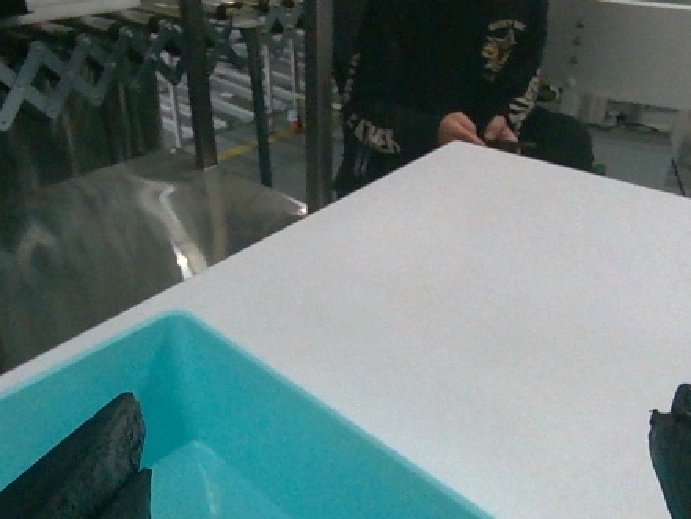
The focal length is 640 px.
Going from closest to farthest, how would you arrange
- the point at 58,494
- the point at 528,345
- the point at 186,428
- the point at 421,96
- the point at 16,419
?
the point at 58,494
the point at 16,419
the point at 186,428
the point at 528,345
the point at 421,96

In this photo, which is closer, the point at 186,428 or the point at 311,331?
the point at 186,428

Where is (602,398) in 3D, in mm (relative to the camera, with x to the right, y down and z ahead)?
(188, 102, 463)

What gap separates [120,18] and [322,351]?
53.90 inches

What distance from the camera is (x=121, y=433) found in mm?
92

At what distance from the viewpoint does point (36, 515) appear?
73 millimetres

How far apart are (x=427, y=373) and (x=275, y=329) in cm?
13.6

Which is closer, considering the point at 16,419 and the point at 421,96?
the point at 16,419

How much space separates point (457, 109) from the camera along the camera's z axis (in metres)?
1.385

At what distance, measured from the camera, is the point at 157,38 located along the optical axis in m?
1.544

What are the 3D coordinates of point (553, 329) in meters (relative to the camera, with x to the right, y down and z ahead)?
(0.176, 0.059, 0.537)

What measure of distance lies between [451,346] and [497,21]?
1023 mm

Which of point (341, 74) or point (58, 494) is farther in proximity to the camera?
point (341, 74)

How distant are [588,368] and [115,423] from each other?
18.21 inches

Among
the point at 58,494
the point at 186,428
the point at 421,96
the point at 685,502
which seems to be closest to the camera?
the point at 58,494

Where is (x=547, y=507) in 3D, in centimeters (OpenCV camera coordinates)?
(12.0, 14.8, 37.7)

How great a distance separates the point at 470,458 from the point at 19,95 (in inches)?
51.35

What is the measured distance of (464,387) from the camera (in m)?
0.474

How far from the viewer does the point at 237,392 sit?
14.19 inches

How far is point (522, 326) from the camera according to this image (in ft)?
1.771

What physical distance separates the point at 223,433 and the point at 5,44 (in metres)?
1.277

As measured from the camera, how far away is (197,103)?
1.397m

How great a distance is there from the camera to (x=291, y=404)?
32.5cm
